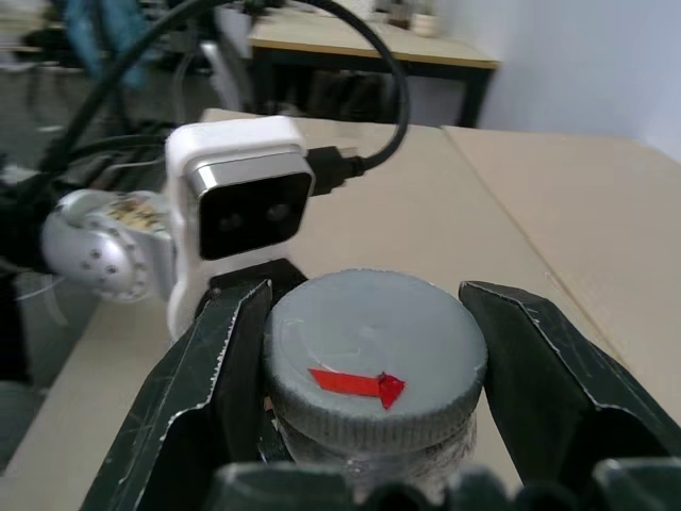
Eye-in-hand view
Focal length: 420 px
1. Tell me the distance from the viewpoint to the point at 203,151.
13.3 cm
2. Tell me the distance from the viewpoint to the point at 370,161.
18.9 cm
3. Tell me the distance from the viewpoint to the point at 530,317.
7.3 cm
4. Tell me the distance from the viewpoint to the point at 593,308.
36.2 cm
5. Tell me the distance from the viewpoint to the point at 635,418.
5.8 cm
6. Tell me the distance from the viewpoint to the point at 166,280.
23.5 cm
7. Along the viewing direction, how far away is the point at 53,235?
24.0 cm
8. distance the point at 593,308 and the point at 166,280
34.3 cm
